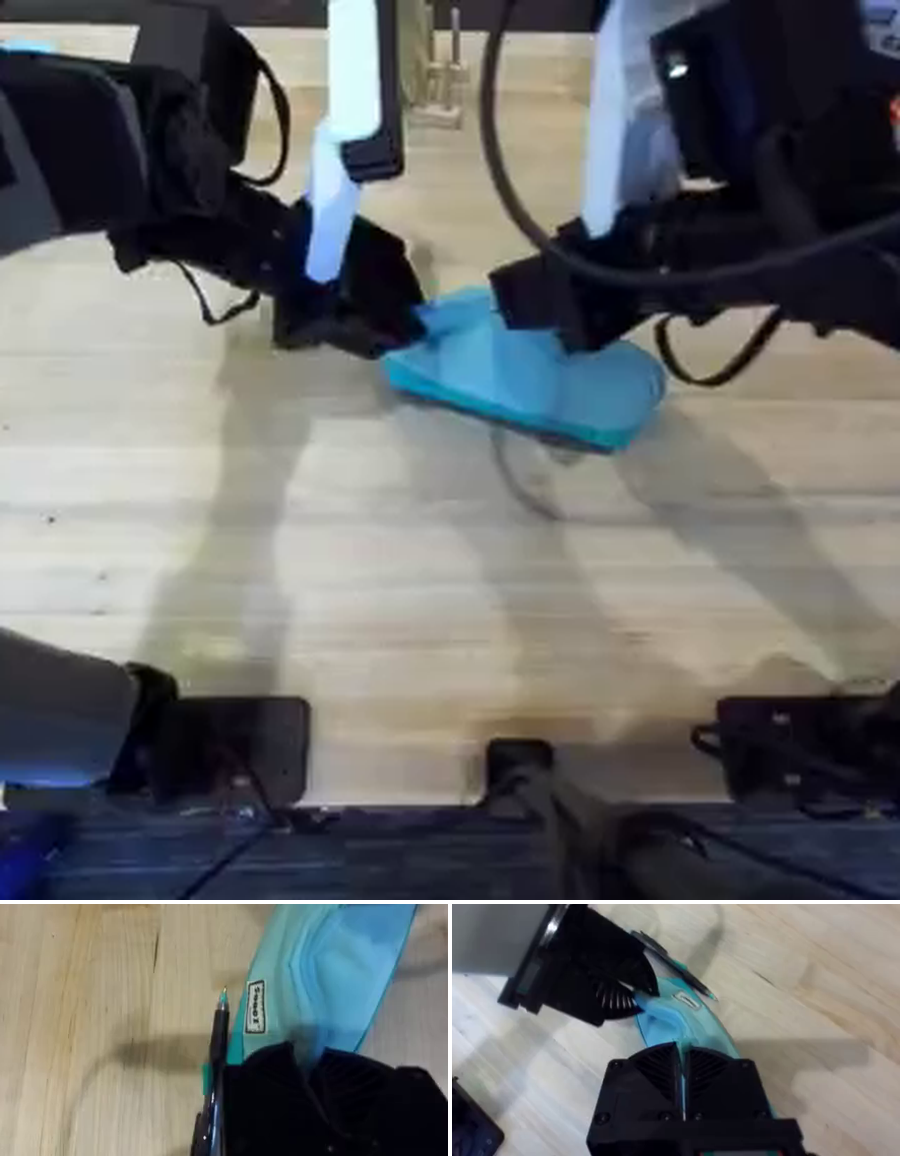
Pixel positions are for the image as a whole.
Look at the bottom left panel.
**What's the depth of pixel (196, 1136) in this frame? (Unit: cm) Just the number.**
25.7

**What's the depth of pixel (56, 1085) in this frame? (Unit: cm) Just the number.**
26.9

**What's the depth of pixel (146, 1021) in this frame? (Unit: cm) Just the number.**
27.2

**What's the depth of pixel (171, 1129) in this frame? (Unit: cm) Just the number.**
26.1

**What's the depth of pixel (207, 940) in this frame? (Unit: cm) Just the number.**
27.9

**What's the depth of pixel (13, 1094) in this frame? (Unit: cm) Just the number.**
27.0

